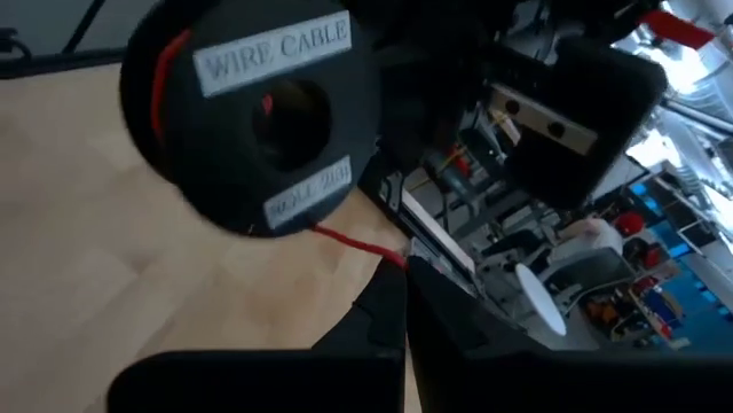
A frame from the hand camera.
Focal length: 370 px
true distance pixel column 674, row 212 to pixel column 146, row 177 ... 5.511 m
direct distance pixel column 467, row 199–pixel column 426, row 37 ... 3.077 m
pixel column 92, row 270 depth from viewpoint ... 0.292 m
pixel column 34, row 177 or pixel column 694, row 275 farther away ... Pixel column 694, row 275
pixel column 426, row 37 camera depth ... 0.158 m
